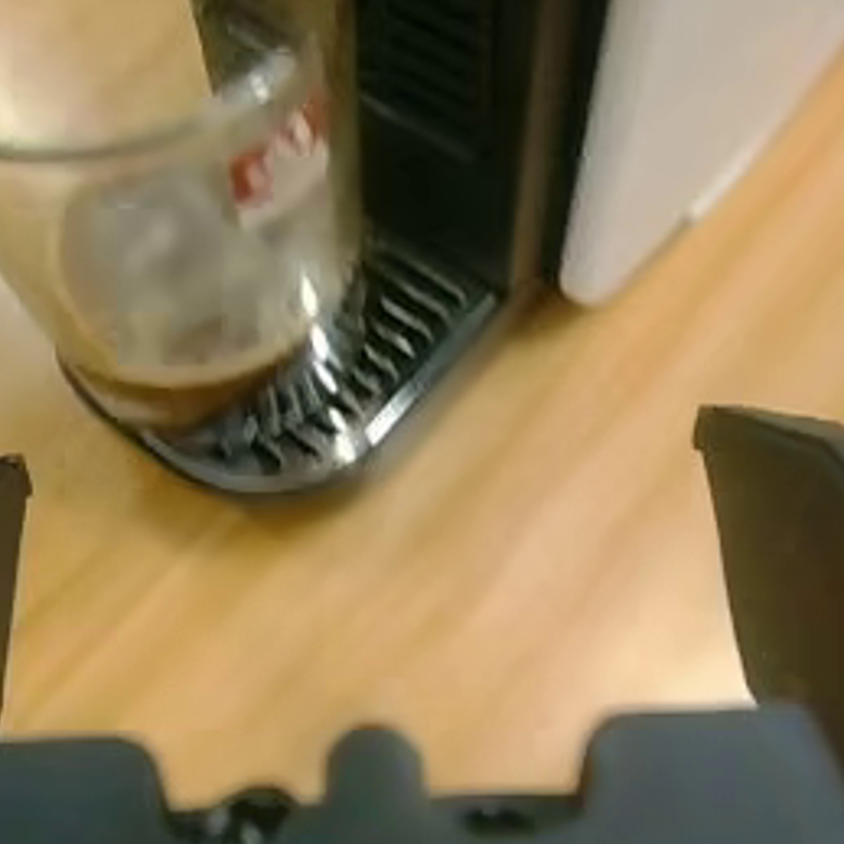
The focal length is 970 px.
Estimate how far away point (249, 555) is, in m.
0.22
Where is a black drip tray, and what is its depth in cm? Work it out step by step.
Pixel: (408, 320)
Edge pixels: (189, 477), (478, 281)
Apparent size = √((478 − 189)² + (477 − 281)²) = 349 px
Actual size ≈ 7.7 cm
Distance = focal length × actual size ÷ apparent size = 970 × 7.7 ÷ 349 = 21.4 cm
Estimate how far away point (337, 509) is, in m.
0.22
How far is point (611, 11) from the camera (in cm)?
15.8
